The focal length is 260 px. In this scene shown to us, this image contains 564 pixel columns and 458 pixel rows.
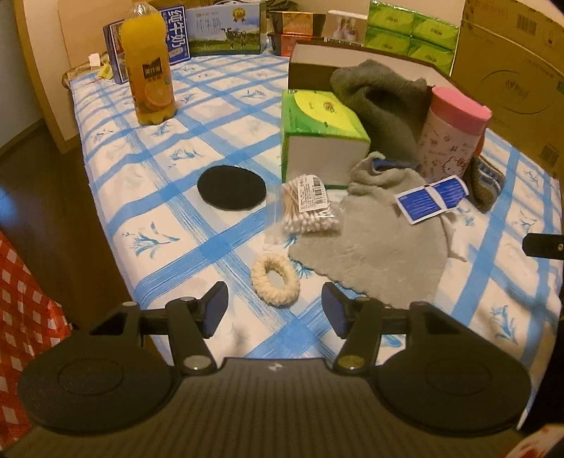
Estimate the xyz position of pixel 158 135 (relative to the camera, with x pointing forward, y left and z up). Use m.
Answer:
(0.417, 0.207, 0.155)

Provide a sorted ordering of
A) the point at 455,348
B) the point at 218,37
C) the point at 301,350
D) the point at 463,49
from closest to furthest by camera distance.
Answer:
the point at 455,348, the point at 301,350, the point at 463,49, the point at 218,37

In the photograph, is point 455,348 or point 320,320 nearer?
point 455,348

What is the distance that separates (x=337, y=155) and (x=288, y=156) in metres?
0.057

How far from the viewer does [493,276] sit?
0.775 feet

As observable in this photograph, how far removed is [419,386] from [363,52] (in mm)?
638

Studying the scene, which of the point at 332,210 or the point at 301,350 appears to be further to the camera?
the point at 332,210

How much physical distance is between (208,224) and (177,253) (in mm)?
49

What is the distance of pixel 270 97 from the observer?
0.513 metres

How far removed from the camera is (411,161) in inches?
12.49

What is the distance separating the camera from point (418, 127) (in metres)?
0.326

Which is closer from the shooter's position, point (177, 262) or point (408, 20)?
point (177, 262)

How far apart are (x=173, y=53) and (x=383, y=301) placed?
0.951 metres

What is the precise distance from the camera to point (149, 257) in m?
0.254

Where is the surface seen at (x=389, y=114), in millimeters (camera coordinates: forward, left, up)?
(303, -151, 143)

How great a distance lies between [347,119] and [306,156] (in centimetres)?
7.0

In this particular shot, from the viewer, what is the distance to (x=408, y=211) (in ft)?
0.872

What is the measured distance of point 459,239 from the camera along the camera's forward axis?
0.271 meters

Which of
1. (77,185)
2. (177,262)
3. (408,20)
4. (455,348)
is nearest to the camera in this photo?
(455,348)

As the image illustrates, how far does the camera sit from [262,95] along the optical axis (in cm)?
52.3

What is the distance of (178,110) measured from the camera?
1.602ft

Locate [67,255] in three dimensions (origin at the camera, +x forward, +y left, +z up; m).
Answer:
(0.858, 0.881, -0.140)

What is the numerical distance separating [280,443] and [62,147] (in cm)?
192.4
